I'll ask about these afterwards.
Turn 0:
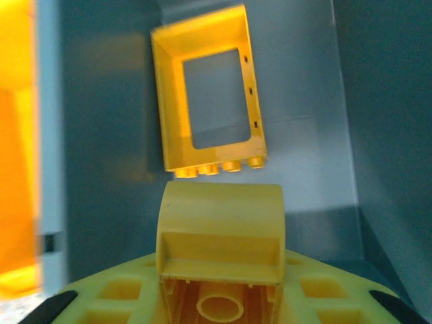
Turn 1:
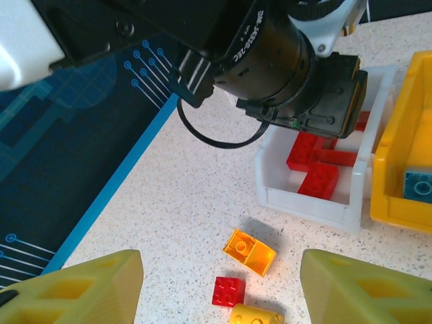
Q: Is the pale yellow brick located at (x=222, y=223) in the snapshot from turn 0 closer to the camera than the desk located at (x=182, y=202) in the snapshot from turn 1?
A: Yes.
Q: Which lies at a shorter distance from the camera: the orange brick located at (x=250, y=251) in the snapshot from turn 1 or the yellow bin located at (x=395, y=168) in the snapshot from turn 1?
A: The yellow bin.
